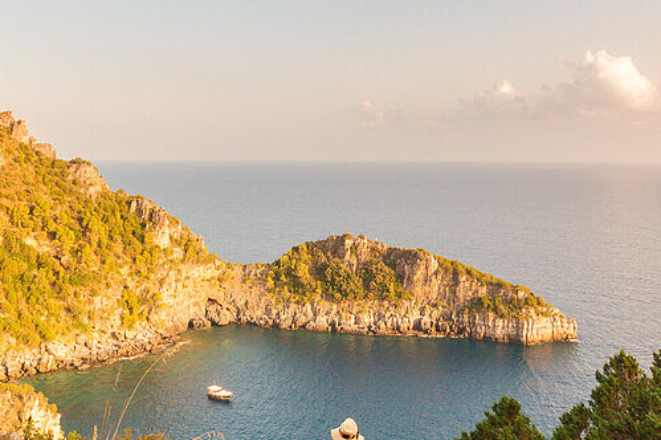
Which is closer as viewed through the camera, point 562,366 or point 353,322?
point 562,366

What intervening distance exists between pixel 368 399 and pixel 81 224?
145ft

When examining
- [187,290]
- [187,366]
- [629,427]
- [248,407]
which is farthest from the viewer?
[187,290]

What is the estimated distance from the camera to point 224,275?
2959 inches

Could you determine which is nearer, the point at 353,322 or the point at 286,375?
the point at 286,375

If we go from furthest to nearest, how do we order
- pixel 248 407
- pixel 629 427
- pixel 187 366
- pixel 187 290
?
1. pixel 187 290
2. pixel 187 366
3. pixel 248 407
4. pixel 629 427

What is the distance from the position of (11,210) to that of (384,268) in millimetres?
47440

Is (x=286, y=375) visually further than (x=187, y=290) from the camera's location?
No

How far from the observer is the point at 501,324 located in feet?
210

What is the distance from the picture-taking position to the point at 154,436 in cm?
805

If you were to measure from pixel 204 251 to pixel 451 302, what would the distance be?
35.4 metres

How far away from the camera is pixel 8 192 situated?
222 ft

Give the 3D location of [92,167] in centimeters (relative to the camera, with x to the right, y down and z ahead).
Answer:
(-3480, -849, 7732)

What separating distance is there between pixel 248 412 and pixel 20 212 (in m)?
39.0

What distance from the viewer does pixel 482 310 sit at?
6539 centimetres

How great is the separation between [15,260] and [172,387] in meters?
24.5

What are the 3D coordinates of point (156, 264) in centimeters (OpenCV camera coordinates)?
(-2240, 503, 7040)

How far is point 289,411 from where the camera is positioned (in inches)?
1951

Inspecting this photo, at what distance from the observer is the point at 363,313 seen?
2725 inches

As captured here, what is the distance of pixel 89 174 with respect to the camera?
77105mm

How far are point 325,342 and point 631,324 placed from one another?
1506 inches

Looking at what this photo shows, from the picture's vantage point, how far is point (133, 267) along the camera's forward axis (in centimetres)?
6923

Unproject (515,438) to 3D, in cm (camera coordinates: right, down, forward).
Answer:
(270, 302, 782)
